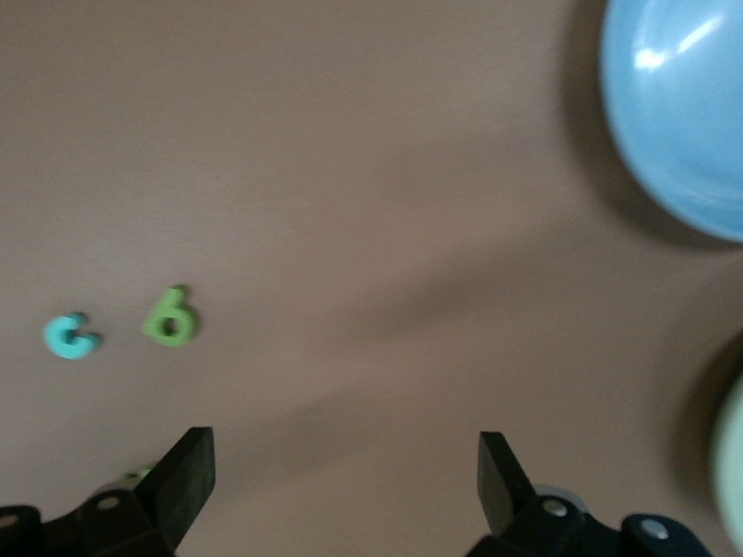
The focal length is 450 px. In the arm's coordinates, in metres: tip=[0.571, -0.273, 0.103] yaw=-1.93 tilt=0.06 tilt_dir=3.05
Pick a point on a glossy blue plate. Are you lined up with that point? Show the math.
Glossy blue plate: pixel (671, 52)
Where the gripper would land: (355, 359)
Error right in the picture ≈ 0.178 m
Error up in the picture ≈ 0.172 m
Picture right, in the arm's axes = (cos(yaw), sin(yaw)) = (cos(-1.93), sin(-1.93)) = (-0.352, -0.936)
Picture up, in the arm's axes = (-sin(yaw), cos(yaw)) = (0.936, -0.352)
Move = error right × picture right + error up × picture up = 0.178 × (-0.352, -0.936) + 0.172 × (0.936, -0.352) = (0.098, -0.227) m
New position = tip + move = (0.571, -0.273) + (0.098, -0.227) = (0.669, -0.500) m
Distance to move = √(0.098² + (-0.227)²) = 0.247 m
Lined up (within 0.02 m)? 0.247 ≥ 0.02, so no
